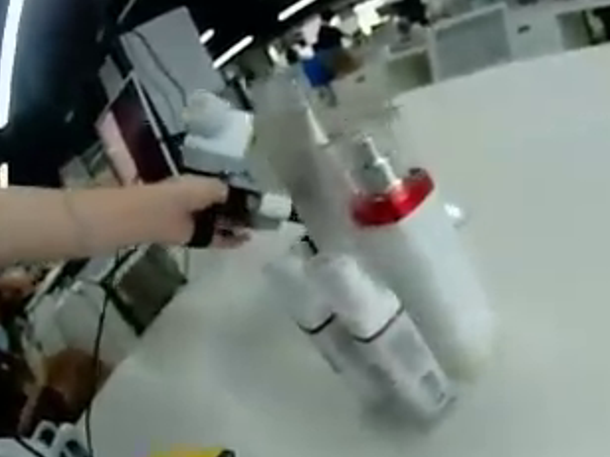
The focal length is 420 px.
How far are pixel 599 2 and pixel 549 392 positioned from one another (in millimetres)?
2508

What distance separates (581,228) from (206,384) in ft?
1.279

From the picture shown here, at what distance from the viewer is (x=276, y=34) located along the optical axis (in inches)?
216.33

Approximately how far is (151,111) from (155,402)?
50.5 cm

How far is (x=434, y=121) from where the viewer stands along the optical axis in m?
0.764

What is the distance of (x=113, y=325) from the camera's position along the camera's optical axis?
167.3 cm

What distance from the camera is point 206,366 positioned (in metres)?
0.442

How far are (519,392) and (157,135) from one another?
72.8cm

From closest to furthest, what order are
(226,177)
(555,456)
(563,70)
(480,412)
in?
(555,456) → (480,412) → (226,177) → (563,70)

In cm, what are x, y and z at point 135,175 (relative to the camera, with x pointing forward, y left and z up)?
(90.8, 39.9, 12.5)

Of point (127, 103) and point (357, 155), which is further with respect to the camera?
point (127, 103)

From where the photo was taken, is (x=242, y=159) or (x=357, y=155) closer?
(x=357, y=155)

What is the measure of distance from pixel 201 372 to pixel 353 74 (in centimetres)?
262.7

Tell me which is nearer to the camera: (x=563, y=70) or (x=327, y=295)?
(x=327, y=295)

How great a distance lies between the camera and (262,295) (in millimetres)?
509

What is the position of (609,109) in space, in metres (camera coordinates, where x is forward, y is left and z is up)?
(0.440, -0.394, 0.176)

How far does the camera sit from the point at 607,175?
1.062 ft

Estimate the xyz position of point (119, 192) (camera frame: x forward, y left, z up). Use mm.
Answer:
(389, 189, 37)

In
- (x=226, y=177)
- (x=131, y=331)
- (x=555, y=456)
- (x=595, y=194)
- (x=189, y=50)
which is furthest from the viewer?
(x=189, y=50)

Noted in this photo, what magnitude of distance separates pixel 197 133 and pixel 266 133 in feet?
0.601

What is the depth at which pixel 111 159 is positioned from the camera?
970 mm

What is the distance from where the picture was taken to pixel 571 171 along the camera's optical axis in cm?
36.4

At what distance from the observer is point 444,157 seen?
573mm
